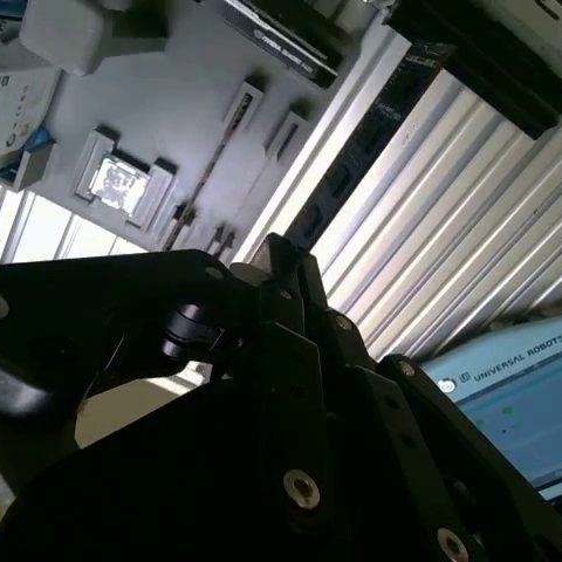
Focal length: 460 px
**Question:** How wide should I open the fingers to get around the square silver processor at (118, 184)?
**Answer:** 0.04 m

